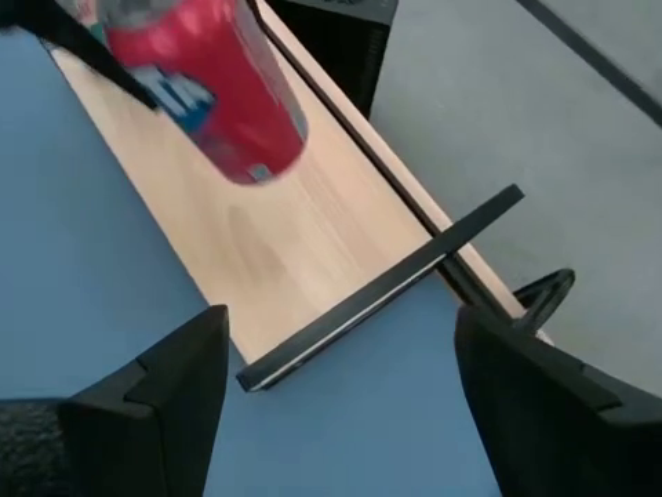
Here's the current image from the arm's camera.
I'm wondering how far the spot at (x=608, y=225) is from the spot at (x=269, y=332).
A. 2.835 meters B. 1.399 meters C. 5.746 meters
B
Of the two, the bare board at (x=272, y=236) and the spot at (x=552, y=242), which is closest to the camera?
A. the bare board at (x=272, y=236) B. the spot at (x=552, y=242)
A
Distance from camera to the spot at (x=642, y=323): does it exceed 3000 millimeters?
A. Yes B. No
B
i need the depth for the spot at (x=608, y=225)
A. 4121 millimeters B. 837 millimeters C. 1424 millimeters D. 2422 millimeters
C
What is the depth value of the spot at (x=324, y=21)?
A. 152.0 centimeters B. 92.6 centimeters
B
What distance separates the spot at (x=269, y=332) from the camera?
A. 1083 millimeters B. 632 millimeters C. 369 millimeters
C
